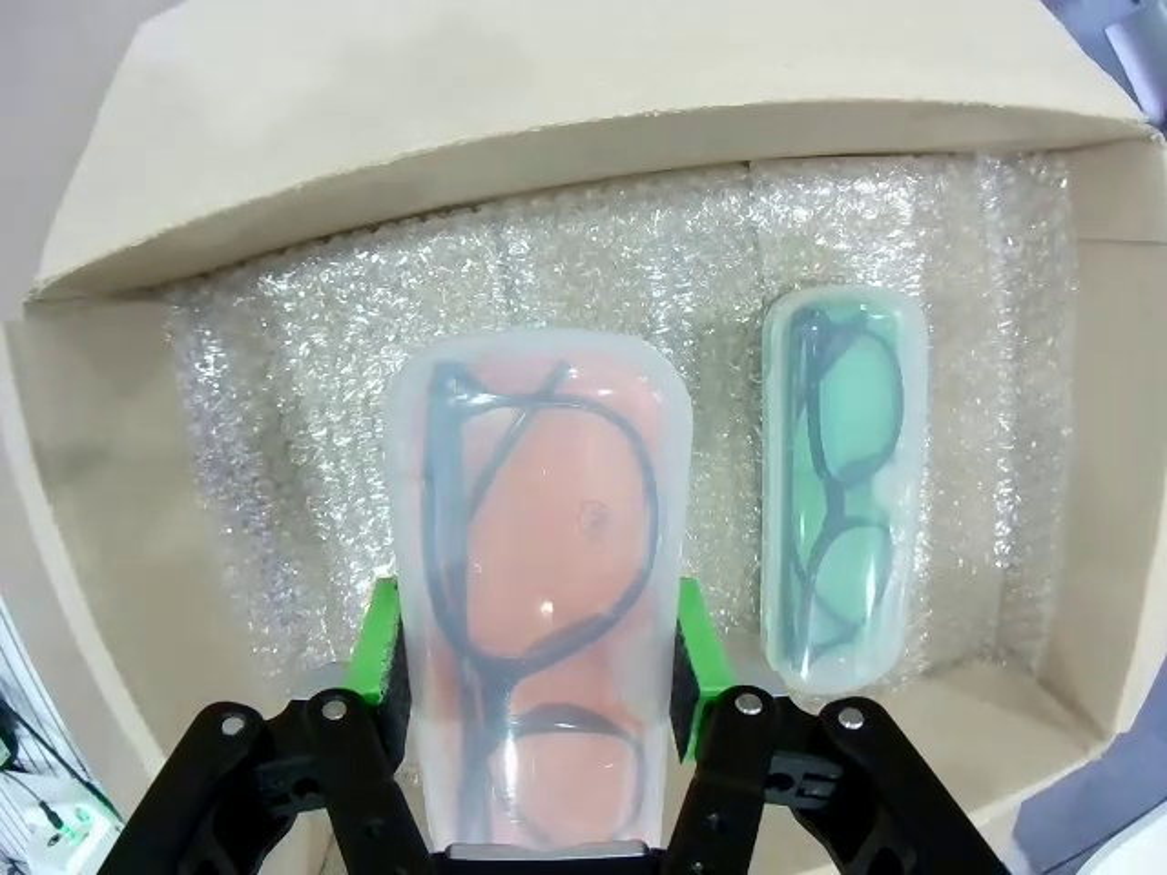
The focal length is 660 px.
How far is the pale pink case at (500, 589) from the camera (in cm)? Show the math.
Actual span: about 5.6 cm
Edges: (400, 589), (677, 589)
Span in pixels = 677 - 400 = 277 px
Depth = focal length * actual span / span in pixels = 660 * 5.6 / 277 = 13.3 cm
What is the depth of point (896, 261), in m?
0.235
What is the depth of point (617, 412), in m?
0.127
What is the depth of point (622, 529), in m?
0.128
